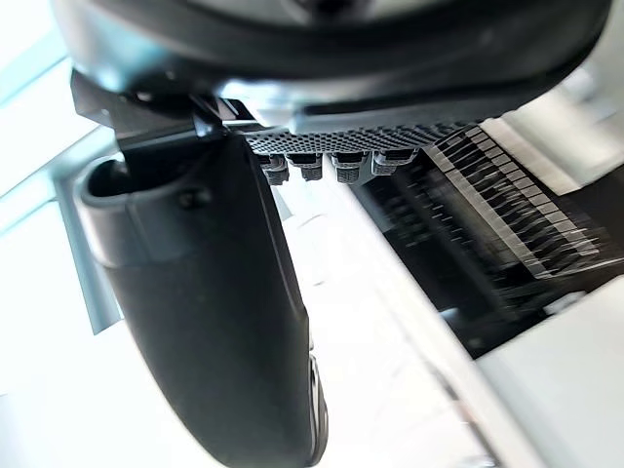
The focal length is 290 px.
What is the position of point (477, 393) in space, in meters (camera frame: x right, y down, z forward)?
(0.261, 0.255, 0.484)

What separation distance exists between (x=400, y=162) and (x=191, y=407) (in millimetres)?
122

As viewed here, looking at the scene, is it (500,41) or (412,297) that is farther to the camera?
(412,297)

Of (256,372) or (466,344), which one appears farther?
(466,344)

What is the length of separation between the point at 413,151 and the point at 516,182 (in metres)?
0.634

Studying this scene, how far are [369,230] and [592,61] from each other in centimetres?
39.4

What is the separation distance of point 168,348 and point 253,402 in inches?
0.85

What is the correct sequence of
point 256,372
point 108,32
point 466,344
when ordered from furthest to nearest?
1. point 466,344
2. point 256,372
3. point 108,32

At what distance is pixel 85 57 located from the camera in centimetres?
4.4

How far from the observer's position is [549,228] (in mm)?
585

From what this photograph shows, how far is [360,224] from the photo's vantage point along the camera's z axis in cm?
61.2

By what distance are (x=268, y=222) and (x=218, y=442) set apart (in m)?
0.049

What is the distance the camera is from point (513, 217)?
24.09 inches

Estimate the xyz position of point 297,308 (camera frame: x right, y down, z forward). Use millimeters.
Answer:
(-5, 17, 70)

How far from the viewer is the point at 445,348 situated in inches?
20.26

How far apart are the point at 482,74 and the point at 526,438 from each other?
2.128ft

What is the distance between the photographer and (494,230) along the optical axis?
0.618m

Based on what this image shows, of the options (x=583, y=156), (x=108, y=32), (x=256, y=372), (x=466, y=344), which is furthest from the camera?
(x=466, y=344)

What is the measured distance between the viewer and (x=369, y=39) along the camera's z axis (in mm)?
41

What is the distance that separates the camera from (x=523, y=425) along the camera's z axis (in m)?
0.489

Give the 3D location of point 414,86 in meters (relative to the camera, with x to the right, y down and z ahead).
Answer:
(0.015, -0.025, 0.047)

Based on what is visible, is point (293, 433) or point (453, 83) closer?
point (453, 83)

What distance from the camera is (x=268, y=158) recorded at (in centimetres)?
12.5
